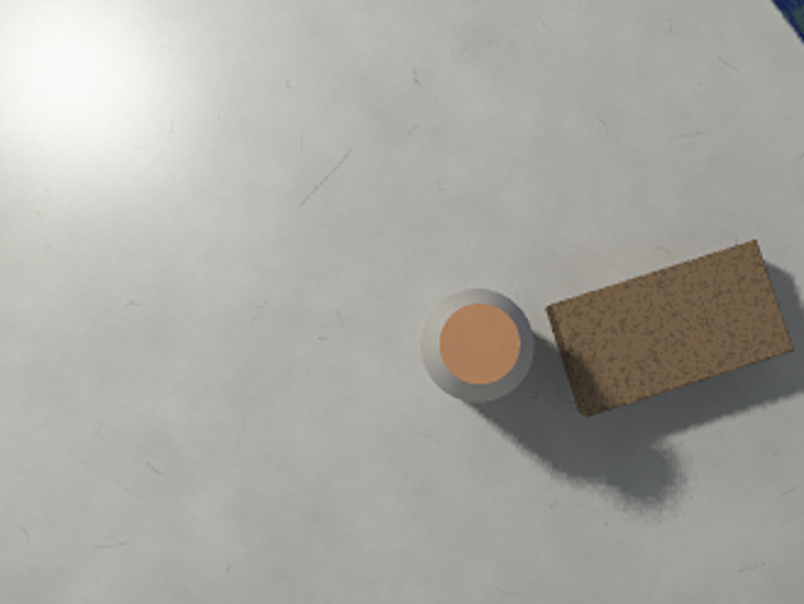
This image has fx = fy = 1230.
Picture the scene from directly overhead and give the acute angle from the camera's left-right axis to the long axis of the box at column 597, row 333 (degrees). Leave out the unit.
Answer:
17
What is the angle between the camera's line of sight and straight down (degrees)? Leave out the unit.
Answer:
4
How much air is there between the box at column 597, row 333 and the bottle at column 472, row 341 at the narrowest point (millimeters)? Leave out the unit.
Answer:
16
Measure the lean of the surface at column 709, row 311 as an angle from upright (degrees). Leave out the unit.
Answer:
90
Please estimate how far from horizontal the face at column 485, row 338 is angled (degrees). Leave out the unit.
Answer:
0
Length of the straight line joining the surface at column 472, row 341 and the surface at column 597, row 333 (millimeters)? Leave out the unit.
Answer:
110
